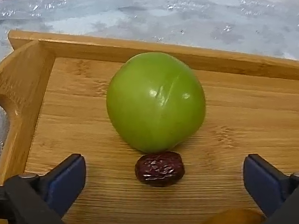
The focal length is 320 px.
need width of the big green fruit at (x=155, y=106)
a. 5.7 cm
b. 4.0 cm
a. 5.7 cm
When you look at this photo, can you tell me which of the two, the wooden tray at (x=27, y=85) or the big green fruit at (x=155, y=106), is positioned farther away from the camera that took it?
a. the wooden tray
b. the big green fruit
a. the wooden tray
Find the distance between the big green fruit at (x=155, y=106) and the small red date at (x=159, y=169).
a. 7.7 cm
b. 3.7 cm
b. 3.7 cm
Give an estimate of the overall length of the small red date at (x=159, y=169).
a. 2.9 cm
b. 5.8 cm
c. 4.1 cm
a. 2.9 cm
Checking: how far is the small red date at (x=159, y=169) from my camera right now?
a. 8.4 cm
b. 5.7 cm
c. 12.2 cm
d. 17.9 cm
d. 17.9 cm
